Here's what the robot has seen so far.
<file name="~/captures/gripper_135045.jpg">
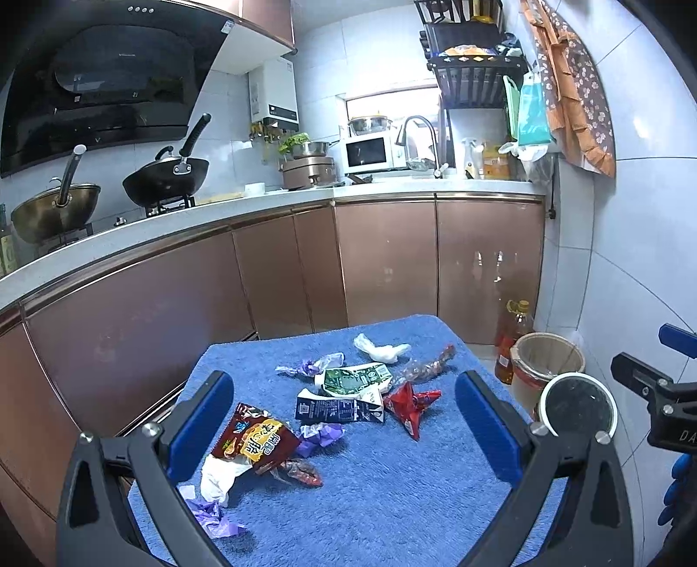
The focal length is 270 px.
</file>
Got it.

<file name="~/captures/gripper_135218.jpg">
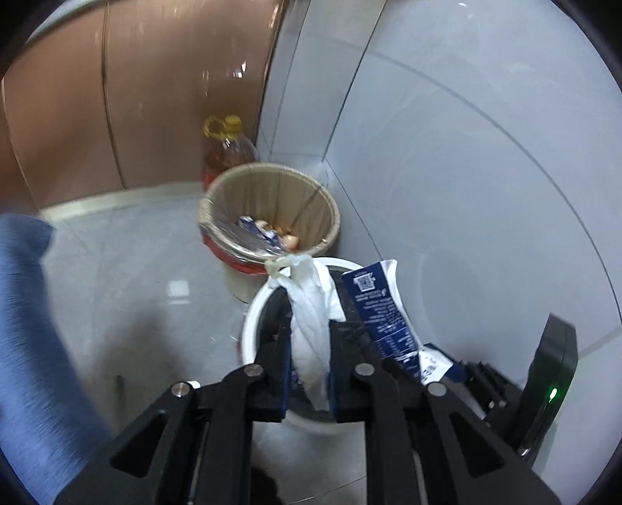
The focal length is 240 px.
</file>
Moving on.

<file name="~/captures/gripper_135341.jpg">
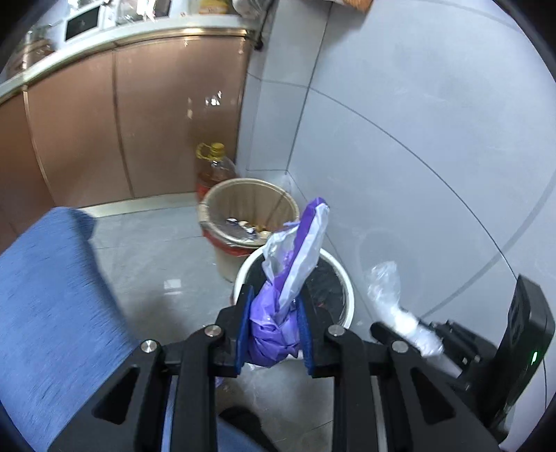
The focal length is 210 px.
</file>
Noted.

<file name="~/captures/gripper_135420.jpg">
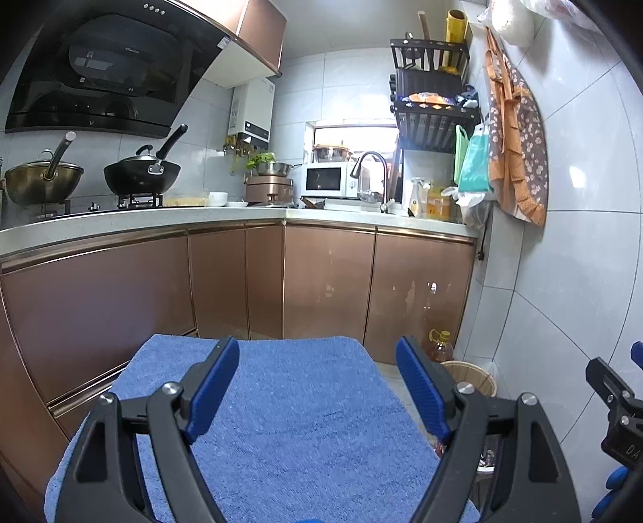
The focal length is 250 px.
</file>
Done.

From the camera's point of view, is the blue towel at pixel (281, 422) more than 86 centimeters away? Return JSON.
{"answer": false}

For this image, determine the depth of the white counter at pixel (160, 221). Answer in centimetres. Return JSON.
{"answer_cm": 54.4}

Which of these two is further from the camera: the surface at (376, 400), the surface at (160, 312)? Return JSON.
{"answer": "surface at (160, 312)"}

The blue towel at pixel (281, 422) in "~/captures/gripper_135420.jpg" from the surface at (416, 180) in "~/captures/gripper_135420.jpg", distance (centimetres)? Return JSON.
{"answer_cm": 149.2}

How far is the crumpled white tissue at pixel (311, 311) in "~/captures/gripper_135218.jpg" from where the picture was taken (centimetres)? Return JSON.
{"answer_cm": 12.2}

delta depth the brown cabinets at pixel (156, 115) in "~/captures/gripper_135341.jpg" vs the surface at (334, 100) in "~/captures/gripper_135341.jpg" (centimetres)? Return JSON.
{"answer_cm": 14.4}

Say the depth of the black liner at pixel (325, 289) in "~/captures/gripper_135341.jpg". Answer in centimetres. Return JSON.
{"answer_cm": 48.8}

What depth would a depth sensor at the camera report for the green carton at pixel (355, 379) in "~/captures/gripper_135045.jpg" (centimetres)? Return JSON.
{"answer_cm": 44.0}

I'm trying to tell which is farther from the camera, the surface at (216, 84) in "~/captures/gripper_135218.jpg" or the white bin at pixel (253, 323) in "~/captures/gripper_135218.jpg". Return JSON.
{"answer": "surface at (216, 84) in \"~/captures/gripper_135218.jpg\""}

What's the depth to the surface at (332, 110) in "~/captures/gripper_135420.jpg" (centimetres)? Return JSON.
{"answer_cm": 152.8}

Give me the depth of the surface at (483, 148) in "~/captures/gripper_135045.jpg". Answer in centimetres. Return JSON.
{"answer_cm": 118.6}

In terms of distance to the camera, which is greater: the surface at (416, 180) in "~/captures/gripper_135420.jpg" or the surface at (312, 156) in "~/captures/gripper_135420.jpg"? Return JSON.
{"answer": "surface at (312, 156) in \"~/captures/gripper_135420.jpg\""}

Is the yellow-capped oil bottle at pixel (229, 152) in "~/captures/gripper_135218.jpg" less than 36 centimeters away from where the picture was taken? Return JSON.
{"answer": false}

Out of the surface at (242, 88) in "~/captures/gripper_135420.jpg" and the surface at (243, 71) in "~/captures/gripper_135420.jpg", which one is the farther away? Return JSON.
{"answer": "surface at (242, 88) in \"~/captures/gripper_135420.jpg\""}

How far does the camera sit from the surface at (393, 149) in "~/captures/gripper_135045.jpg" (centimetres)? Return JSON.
{"answer_cm": 139.5}

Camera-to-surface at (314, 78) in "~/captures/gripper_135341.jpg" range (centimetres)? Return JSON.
{"answer_cm": 46.8}

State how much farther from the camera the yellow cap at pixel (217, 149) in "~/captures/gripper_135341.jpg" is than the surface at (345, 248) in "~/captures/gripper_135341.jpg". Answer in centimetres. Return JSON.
{"answer_cm": 17.4}

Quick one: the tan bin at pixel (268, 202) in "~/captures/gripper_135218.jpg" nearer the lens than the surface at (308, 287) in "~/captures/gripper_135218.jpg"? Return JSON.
{"answer": false}

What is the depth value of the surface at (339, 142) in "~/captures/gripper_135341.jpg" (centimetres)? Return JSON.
{"answer_cm": 44.0}

